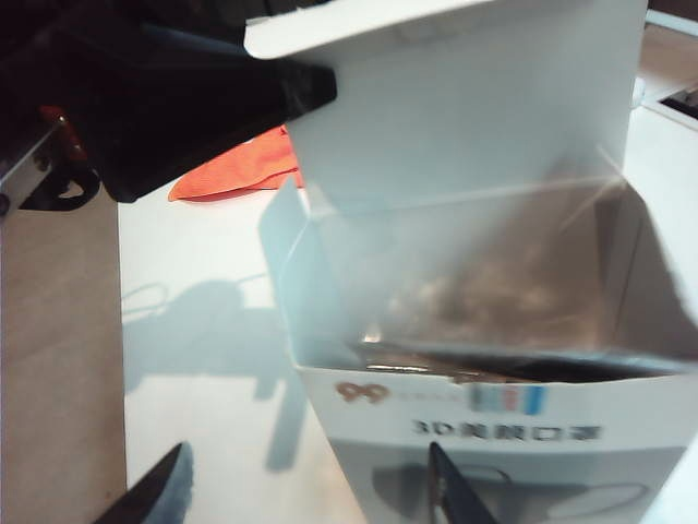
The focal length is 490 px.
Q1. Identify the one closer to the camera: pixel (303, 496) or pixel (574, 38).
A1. pixel (574, 38)

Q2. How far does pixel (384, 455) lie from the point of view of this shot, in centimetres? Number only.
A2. 16.2

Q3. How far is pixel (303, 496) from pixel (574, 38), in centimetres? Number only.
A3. 26.6

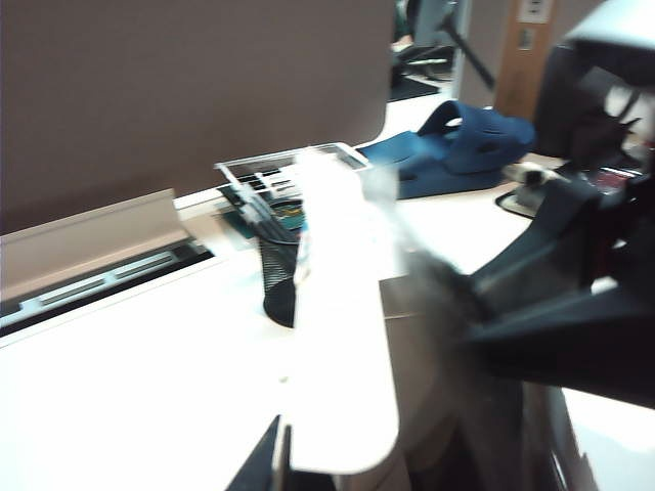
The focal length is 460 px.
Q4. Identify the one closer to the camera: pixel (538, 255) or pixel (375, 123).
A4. pixel (538, 255)

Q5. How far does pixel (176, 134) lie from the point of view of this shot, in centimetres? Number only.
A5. 59.1

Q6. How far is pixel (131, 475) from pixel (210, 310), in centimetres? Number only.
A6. 17.6

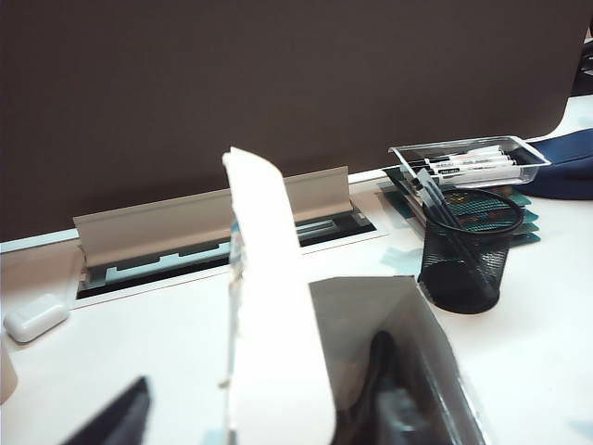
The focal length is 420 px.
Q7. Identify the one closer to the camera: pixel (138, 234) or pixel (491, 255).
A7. pixel (491, 255)

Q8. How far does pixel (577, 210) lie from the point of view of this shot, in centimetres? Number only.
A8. 56.9

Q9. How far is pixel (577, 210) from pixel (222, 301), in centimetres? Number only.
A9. 48.0

